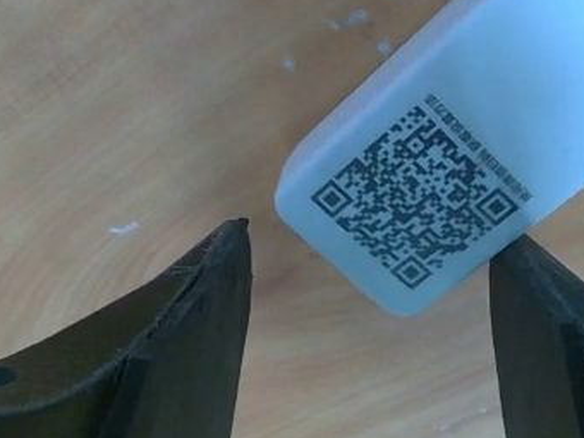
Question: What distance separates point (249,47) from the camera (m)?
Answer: 0.138 meters

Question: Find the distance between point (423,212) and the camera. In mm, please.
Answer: 127 millimeters

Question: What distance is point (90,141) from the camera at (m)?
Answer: 0.154 meters

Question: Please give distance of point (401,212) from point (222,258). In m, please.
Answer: 0.031 meters

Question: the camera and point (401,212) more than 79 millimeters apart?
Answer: yes

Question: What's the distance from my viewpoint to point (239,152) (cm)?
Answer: 14.9 centimeters

